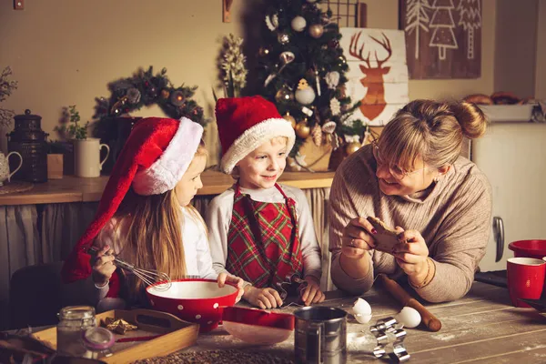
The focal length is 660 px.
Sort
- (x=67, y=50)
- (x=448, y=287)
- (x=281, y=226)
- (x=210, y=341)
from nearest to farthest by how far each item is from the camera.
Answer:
(x=210, y=341) < (x=448, y=287) < (x=281, y=226) < (x=67, y=50)

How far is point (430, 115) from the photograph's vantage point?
5.79 feet

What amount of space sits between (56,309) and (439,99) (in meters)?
1.21

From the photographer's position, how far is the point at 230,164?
2.15m

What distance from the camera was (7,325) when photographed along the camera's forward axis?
2.49 metres

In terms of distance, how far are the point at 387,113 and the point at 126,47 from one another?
1.51m

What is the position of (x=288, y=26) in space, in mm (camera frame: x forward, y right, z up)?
(3244, 78, 763)

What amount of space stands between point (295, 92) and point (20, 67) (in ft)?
4.33

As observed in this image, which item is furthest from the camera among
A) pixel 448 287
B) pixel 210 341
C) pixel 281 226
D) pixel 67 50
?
pixel 67 50

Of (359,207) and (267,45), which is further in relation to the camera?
(267,45)

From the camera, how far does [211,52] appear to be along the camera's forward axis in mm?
3496

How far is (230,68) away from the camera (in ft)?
11.3

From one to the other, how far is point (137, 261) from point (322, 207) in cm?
151

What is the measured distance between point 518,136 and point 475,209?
1633 millimetres

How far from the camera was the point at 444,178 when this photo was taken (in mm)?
1863

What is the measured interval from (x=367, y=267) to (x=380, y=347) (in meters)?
0.41

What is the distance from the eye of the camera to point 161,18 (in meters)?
3.39

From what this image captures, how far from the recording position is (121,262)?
149cm

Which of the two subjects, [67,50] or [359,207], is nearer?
[359,207]

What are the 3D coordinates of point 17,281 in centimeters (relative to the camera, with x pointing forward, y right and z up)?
(177, -68, -27)

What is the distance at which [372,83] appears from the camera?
12.4 feet

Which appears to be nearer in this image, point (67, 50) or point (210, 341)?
point (210, 341)

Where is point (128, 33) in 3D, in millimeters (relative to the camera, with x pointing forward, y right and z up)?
(3328, -728, 751)
